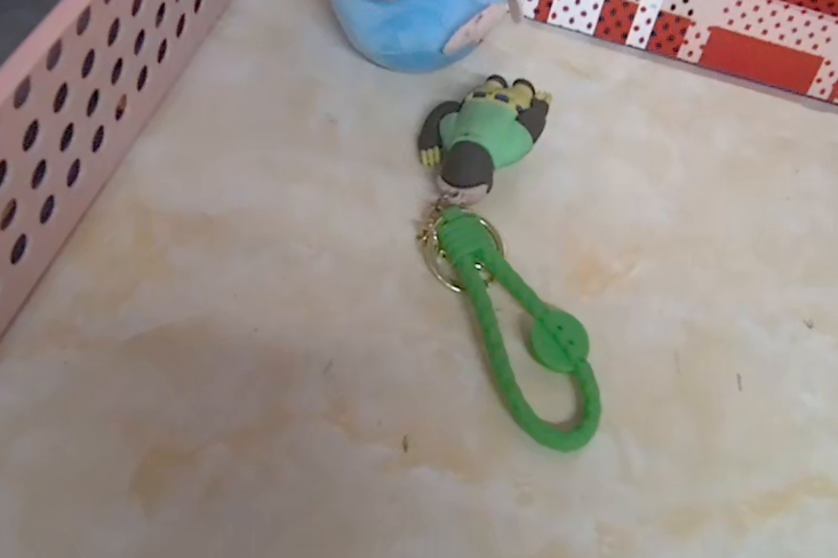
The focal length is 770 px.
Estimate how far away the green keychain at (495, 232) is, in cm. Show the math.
Actual size ~ 12.9 cm
Endpoints: (472, 93), (530, 435)
Size in pixels = sqrt((530 - 472)**2 + (435 - 93)**2) = 347 px
Distance from the camera = focal length * actual size / size in pixels = 770 * 12.9 / 347 = 28.6 cm
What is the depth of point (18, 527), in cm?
20.5
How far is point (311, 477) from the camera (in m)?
0.232
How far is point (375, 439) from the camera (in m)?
0.243
